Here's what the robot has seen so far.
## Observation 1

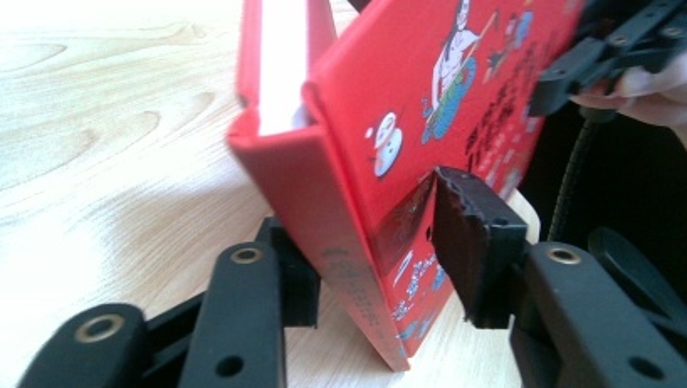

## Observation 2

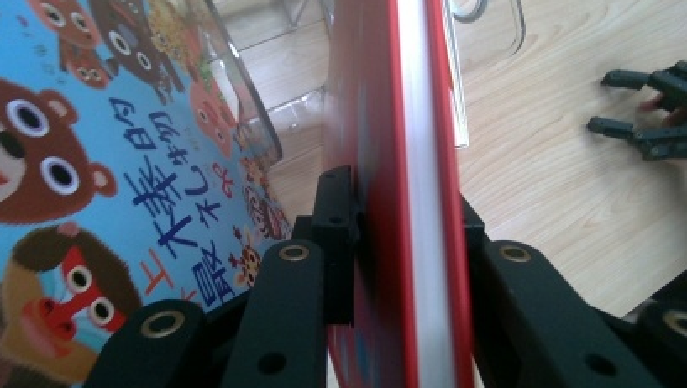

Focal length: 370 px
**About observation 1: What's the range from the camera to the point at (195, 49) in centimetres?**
29.1cm

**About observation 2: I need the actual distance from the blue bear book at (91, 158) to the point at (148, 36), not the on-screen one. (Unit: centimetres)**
11.4cm

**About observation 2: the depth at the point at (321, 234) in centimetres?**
8.3cm

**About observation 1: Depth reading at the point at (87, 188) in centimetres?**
19.0cm

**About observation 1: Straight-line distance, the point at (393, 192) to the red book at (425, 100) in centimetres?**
2.2cm

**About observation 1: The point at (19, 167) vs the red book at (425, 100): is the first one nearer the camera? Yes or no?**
no

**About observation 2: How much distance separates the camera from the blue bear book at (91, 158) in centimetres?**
12.2cm

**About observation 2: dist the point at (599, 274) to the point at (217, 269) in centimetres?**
44.9cm

